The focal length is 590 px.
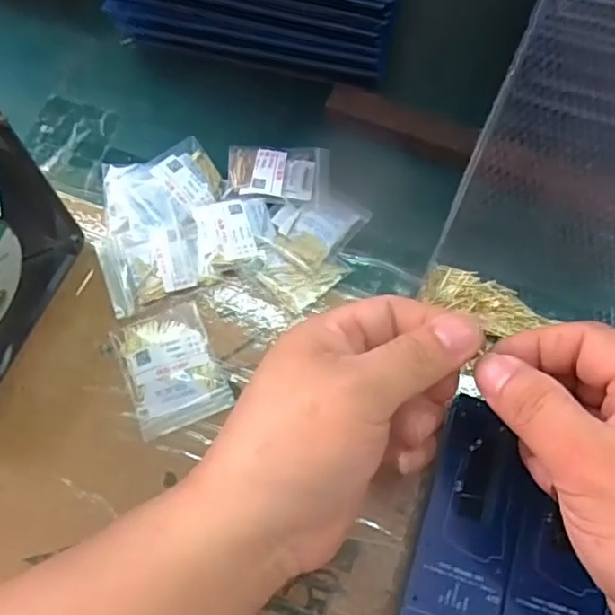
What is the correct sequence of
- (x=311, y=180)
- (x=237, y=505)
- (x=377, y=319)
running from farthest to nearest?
(x=311, y=180) > (x=377, y=319) > (x=237, y=505)

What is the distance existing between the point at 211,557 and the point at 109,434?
0.358ft

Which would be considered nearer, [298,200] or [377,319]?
[377,319]

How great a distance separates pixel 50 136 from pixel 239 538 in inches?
10.25

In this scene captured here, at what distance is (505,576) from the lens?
257 mm

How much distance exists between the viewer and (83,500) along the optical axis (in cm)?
27.8

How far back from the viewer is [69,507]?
27.7cm

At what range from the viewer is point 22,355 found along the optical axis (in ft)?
0.987

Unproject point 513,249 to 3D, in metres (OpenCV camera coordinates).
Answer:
(0.109, -0.031, 0.314)

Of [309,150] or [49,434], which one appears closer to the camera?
[49,434]

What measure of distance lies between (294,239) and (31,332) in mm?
144

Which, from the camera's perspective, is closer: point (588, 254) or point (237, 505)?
point (237, 505)

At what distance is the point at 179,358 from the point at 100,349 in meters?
0.042

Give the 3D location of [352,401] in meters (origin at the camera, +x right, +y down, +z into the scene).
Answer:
(0.016, 0.033, 0.209)

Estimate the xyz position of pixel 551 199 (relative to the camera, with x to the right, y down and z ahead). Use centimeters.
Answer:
(12.6, -5.5, 30.6)

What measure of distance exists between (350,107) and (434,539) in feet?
0.794

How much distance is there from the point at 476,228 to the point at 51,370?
0.231 m

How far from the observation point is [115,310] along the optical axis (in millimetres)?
305

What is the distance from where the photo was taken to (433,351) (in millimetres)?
230

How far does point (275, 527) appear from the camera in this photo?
20.9 centimetres

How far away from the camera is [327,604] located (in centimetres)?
26.8

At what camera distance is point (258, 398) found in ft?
0.728

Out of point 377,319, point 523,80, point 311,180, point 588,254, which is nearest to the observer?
point 377,319
